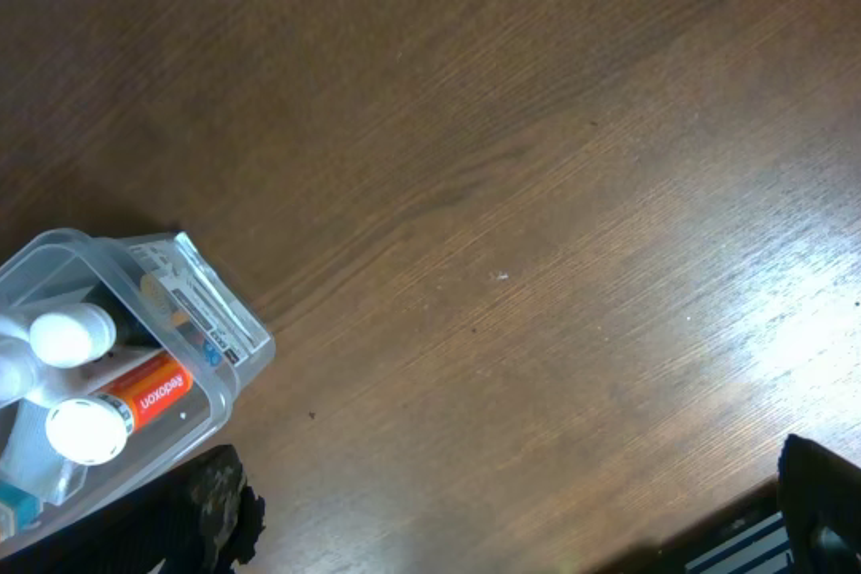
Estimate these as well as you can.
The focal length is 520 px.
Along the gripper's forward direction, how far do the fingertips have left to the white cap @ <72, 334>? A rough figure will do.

15 centimetres.

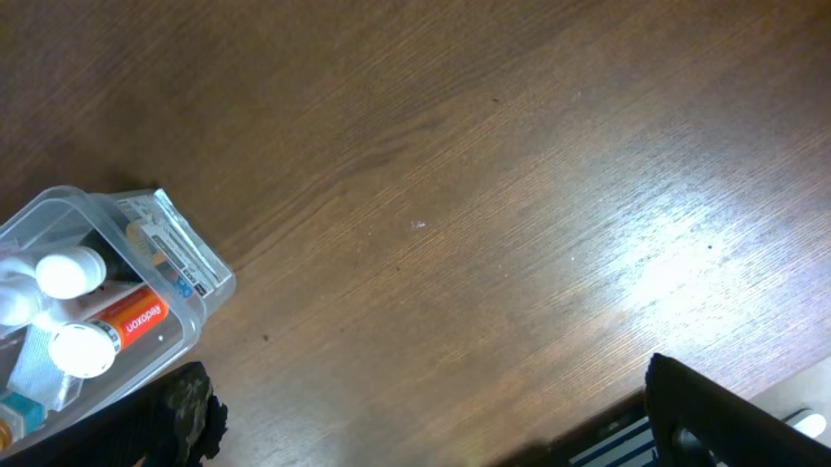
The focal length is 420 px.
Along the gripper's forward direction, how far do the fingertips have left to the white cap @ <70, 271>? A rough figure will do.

15 centimetres.

